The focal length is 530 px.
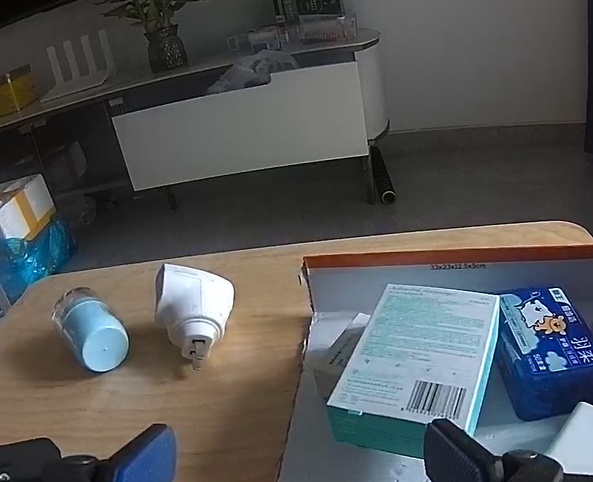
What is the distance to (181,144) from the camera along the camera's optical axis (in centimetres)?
121.3

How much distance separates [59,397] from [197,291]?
134 millimetres

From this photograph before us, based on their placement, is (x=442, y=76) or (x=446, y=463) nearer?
(x=446, y=463)

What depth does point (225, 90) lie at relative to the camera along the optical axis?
1160 mm

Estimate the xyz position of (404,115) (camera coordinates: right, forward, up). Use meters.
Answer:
(0.332, 1.594, 0.394)

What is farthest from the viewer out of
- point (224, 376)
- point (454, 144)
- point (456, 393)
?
point (454, 144)

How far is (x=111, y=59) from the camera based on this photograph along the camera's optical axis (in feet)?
4.883

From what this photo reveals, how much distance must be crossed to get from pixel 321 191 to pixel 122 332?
116.5 cm

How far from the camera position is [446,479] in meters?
0.106

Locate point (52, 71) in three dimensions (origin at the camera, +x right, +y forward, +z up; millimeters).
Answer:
(-776, 1518, 563)

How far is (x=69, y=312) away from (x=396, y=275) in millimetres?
245

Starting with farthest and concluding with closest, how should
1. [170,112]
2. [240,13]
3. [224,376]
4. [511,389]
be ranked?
[240,13] → [170,112] → [224,376] → [511,389]

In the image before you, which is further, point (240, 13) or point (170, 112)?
point (240, 13)

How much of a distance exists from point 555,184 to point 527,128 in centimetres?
29.7

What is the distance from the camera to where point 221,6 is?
1.441m

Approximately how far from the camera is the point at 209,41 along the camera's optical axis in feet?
4.919

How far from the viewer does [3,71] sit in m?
1.522

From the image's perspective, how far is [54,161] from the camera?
1.418 m

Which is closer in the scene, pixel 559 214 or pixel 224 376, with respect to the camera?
pixel 224 376

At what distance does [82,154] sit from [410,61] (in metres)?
1.027

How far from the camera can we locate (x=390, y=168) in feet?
5.111

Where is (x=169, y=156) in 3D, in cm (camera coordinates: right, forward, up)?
(-30.1, 123.0, 20.5)

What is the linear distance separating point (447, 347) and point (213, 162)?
3.441ft
